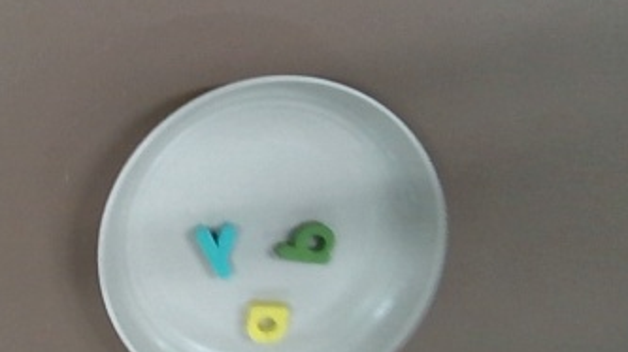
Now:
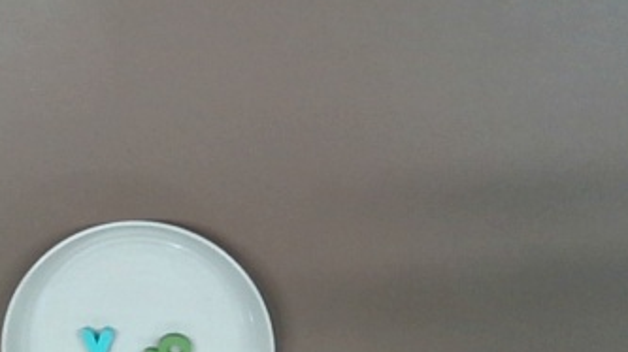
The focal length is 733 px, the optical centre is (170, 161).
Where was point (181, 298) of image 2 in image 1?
[320, 175]
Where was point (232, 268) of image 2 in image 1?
[388, 125]
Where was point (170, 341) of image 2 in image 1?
[307, 232]
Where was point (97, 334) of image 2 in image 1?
[215, 233]
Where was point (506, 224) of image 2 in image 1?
out of view
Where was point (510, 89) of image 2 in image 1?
out of view
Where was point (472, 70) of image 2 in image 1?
out of view
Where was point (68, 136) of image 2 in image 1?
out of view
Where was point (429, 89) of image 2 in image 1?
out of view
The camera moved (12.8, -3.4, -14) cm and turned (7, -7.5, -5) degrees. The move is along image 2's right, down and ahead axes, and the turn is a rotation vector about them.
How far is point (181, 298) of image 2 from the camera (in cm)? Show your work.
Same point in image 1: (320, 175)
Lens distortion: small
Corrected for the turn = (320, 175) rotated by (-7, 7.5, 5) degrees = (420, 285)
Disparity in x = 420 − 181 = 239 px
Pixels from centre = 420 − 170 = 250 px
Depth = (focal length × move right − pixels from centre × move ahead) ÷ disparity = (733 × 12.8 − 250 × (-14)) ÷ 239 = (9382.4 − (-3500)) ÷ 239 = 12882.4 ÷ 239 = 53.9 cm
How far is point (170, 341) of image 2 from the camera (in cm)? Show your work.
Same point in image 1: (307, 232)
Lens distortion: small
Corrected for the turn = (307, 232) rotated by (-7, 7.5, 5) degrees = (402, 345)
Disparity in x = 402 − 170 = 232 px
Pixels from centre = 402 − 170 = 232 px
Depth = (focal length × move right − pixels from centre × move ahead) ÷ disparity = (733 × 12.8 − 232 × (-14)) ÷ 232 = (9382.4 − (-3248)) ÷ 232 = 12630.4 ÷ 232 = 54.4 cm
